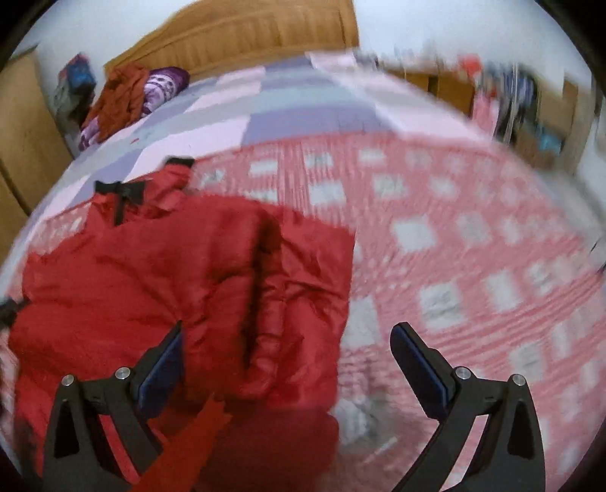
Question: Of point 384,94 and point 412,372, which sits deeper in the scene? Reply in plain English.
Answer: Looking at point 384,94 and point 412,372, the one further back is point 384,94.

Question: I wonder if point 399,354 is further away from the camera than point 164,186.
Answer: no

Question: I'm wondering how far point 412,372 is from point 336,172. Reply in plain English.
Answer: From point 336,172 to point 412,372 it is 11.2 in.

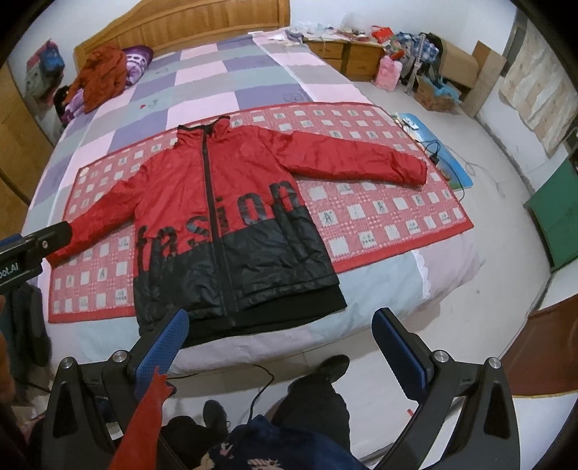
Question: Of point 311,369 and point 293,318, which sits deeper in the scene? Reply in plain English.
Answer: Looking at point 311,369 and point 293,318, the one further back is point 311,369.

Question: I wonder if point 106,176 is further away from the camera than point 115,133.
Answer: no

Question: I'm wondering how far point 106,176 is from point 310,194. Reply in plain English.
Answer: From point 310,194 to point 106,176 it is 30.7 in.

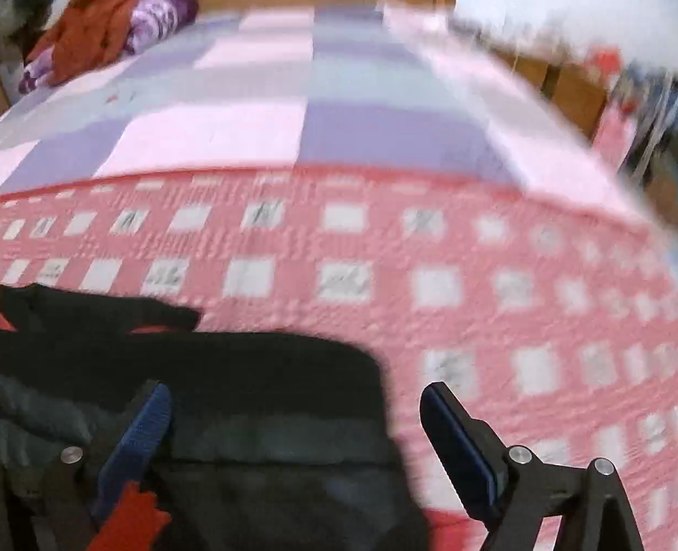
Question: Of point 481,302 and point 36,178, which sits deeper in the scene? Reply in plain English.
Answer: Looking at point 481,302 and point 36,178, the one further back is point 36,178.

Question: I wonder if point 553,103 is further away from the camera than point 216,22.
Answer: yes

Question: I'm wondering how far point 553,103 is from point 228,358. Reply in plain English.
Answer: From point 228,358 to point 553,103 it is 78.6 in.

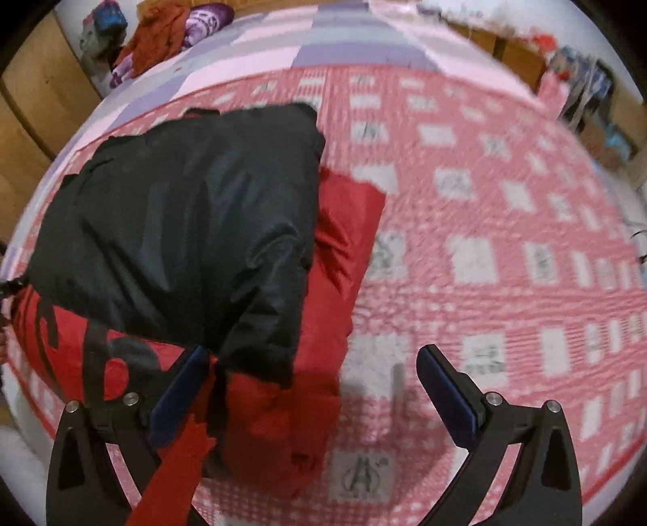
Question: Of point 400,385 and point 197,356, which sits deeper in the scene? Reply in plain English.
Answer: Looking at point 400,385 and point 197,356, the one further back is point 400,385.

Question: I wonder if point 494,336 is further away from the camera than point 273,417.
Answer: yes

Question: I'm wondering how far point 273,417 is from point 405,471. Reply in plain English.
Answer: From point 405,471 to point 273,417 it is 4.0 in.

